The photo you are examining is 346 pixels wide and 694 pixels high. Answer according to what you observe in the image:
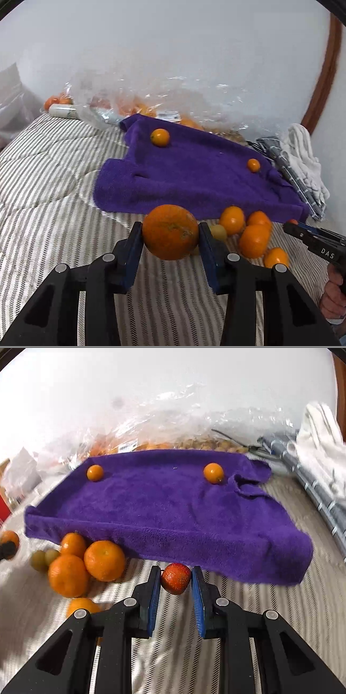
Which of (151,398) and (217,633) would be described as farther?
(151,398)

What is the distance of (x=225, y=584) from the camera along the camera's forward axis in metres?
0.132

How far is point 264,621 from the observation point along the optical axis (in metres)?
0.058

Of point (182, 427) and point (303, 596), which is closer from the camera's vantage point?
point (303, 596)

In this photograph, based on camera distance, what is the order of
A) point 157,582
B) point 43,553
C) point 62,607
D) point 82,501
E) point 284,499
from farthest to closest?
point 82,501 → point 284,499 → point 43,553 → point 62,607 → point 157,582

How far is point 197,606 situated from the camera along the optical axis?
0.082 m

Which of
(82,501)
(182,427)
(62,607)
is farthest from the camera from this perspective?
(182,427)

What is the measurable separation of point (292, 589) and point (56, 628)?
233 millimetres

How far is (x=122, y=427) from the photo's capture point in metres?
0.371

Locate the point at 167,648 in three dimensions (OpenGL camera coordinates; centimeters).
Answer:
(-0.5, -9.5, -9.6)

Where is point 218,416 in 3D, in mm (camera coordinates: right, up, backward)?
(91, 214, -277)

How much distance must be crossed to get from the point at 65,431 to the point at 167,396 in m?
0.398

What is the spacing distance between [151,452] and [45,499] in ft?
0.709

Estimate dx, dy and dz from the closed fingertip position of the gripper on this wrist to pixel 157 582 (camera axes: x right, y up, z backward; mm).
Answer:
(-13, 4, 30)

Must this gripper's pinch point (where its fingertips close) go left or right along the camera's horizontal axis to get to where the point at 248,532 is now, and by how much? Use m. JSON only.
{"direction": "right", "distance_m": 0.067}

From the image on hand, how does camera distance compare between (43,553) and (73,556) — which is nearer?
(73,556)

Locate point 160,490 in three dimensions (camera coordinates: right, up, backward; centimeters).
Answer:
(-1.9, 4.6, -24.3)

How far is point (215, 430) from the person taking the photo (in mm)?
311

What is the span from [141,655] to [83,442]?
0.477 meters

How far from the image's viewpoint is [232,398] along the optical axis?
0.299 meters

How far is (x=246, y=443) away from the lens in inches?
13.24

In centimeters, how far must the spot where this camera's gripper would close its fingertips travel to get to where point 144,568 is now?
4.1

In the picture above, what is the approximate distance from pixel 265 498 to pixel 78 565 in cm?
19.5

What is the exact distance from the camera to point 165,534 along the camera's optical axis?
134 millimetres

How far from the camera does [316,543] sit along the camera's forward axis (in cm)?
14.6

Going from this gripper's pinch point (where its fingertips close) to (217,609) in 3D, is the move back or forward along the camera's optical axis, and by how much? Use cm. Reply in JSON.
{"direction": "back", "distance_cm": 5.6}

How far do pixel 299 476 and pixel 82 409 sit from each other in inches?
23.88
